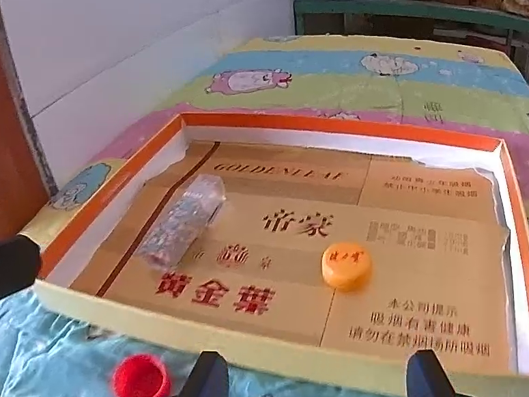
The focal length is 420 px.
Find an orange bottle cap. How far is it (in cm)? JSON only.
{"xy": [347, 266], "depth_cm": 24.4}
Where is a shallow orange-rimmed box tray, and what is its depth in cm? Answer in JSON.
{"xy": [523, 253], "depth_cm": 23.5}
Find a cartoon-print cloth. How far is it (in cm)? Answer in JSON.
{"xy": [393, 80], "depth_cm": 51.9}
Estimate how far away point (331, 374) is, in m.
0.194
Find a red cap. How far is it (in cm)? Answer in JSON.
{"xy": [141, 379], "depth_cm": 20.1}
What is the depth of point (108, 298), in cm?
24.7
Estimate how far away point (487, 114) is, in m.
0.443
